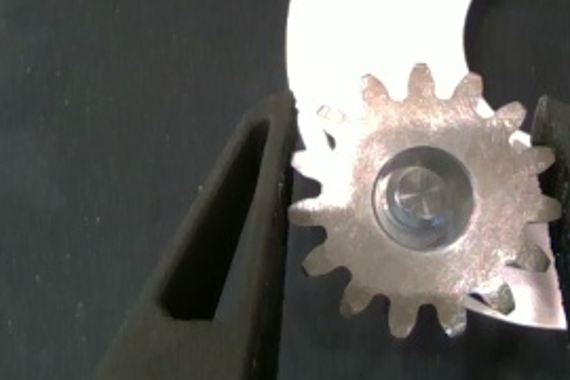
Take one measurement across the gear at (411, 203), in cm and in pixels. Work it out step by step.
True size: about 3.7 cm
Opposite edges: (295, 221), (537, 185)
Apparent size = sqrt((537 - 295)^2 + (221 - 185)^2) = 245 px
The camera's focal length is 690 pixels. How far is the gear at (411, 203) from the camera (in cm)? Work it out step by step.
Distance = focal length * true size / apparent size = 690 * 3.7 / 245 = 10.4 cm
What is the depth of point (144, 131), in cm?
17.4
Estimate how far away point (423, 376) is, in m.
0.165
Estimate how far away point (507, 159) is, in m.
0.105
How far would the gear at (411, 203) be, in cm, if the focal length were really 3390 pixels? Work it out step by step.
Distance = focal length * true size / apparent size = 3390 * 3.7 / 245 = 51.2 cm
